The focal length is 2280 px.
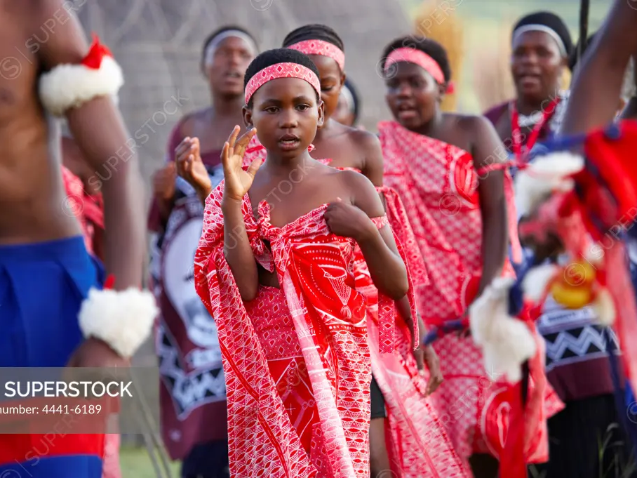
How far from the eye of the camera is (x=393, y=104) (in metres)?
12.4

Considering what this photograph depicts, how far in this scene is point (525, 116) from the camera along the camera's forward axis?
1423cm

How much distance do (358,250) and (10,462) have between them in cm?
192

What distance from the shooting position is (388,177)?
1221cm

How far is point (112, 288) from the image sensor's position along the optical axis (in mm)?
7354

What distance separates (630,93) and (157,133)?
15.9m

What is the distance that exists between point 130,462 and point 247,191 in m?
10.1

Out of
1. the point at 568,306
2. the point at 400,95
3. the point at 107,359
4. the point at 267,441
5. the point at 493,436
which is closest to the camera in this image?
the point at 568,306

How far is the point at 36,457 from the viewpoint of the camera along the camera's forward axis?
765cm

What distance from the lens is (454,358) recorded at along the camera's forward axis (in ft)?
39.9

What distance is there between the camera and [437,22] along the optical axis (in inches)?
1104

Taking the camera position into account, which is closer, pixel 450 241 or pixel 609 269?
pixel 609 269

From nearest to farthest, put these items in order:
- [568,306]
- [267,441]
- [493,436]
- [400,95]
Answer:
[568,306] < [267,441] < [493,436] < [400,95]

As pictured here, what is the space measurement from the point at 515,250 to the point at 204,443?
234 cm

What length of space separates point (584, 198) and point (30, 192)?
2.36m

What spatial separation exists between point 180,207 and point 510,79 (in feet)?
73.9

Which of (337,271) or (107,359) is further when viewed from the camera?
(337,271)

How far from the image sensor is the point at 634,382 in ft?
19.9

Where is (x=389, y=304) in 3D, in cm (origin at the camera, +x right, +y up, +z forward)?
(29, -27, 917)

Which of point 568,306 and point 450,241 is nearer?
point 568,306

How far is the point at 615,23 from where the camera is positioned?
6904mm

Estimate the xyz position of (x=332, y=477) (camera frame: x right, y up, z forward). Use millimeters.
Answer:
(52, -856, 8164)

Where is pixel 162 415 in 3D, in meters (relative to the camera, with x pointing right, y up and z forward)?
(-1.02, -1.15, 14.91)
